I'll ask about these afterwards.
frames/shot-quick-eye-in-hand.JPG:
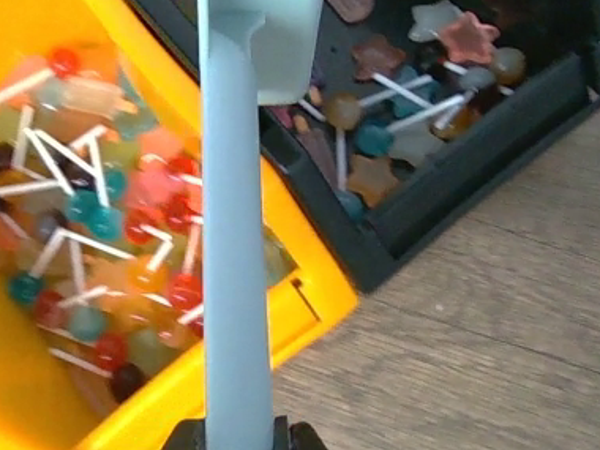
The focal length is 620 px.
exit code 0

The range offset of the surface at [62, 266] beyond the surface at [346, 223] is 5 cm.
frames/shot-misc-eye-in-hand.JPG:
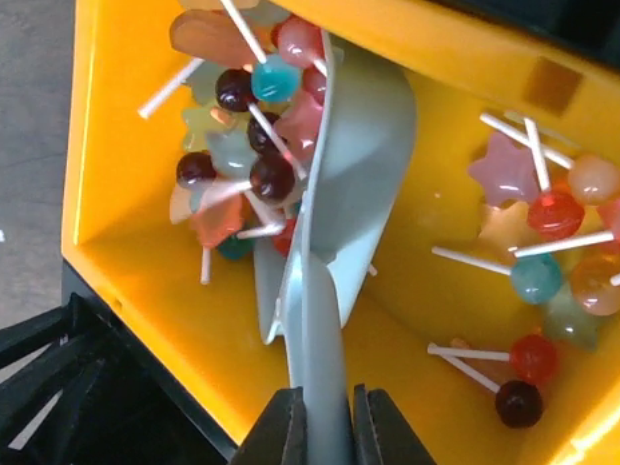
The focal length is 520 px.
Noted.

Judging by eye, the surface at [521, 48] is 8 cm from the camera.
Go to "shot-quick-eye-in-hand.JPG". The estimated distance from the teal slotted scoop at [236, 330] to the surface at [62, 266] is 18 cm.
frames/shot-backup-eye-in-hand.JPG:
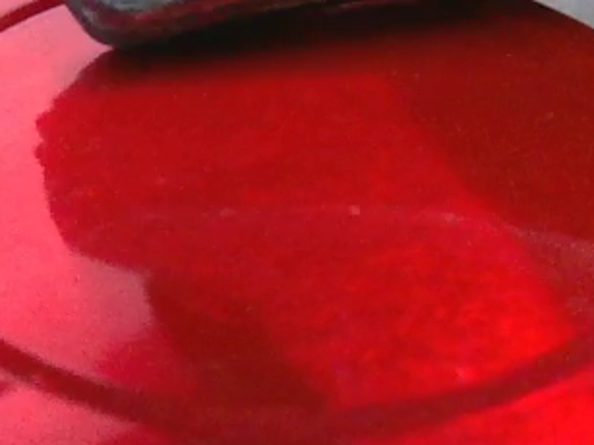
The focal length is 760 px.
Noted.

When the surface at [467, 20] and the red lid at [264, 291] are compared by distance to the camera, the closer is the red lid at [264, 291].
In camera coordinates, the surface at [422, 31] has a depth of 6 cm.
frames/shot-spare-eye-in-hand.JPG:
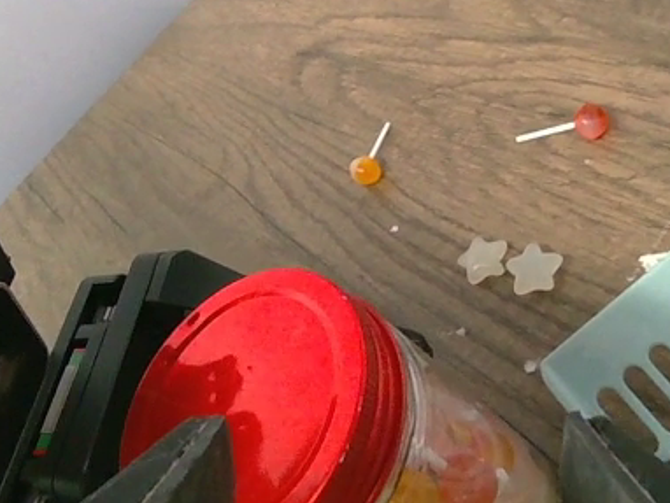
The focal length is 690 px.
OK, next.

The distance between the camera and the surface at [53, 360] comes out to 20 cm.
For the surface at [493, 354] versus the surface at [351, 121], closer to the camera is the surface at [493, 354].
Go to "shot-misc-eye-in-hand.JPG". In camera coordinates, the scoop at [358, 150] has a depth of 11 cm.
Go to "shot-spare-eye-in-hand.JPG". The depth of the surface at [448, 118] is 34 cm.
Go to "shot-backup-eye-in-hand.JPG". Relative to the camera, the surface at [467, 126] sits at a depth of 5 cm.
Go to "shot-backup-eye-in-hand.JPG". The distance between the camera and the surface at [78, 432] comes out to 4 cm.
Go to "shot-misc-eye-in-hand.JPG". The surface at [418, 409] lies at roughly 16 cm from the camera.
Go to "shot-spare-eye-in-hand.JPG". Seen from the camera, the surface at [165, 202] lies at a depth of 45 cm.
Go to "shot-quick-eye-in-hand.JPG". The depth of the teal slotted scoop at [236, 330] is 9 cm.
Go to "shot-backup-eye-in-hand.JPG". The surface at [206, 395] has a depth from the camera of 4 cm.
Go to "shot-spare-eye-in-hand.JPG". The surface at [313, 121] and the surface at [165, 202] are 11 cm apart.
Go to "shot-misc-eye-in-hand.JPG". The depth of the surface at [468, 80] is 8 cm.
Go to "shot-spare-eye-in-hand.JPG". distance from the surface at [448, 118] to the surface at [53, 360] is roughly 22 cm
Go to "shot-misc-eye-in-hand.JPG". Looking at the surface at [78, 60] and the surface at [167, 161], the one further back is the surface at [167, 161].
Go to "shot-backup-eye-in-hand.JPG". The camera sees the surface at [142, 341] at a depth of 4 cm.
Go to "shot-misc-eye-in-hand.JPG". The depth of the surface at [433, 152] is 17 cm.
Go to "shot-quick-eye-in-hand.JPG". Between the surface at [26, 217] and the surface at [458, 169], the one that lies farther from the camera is the surface at [26, 217].
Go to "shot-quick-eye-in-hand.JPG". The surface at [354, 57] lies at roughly 26 cm from the camera.
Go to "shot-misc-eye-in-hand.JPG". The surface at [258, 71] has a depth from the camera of 15 cm.
